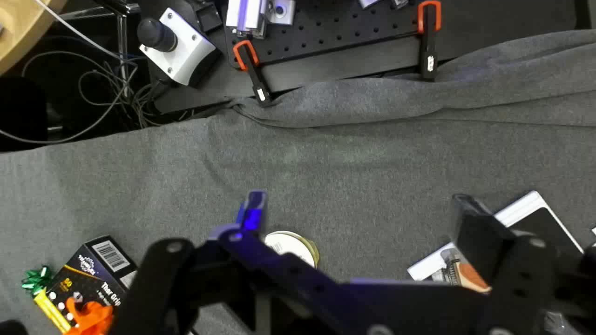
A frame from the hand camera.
[request] Distance, the point at x=536, y=286 to the point at x=402, y=238? Answer in inches.
[reply] Measured point to point, the point at x=536, y=286 and the point at x=402, y=238 are 16.7 inches apart.
[request] Which one is closer up, the point at x=296, y=260 or the point at x=166, y=185?
[reply] In the depth comparison of the point at x=296, y=260 and the point at x=166, y=185, the closer one is the point at x=296, y=260.
[request] Find the depth of the point at x=402, y=238. Answer in inches.
[reply] The camera is separated from the point at x=402, y=238 by 19.5 inches.
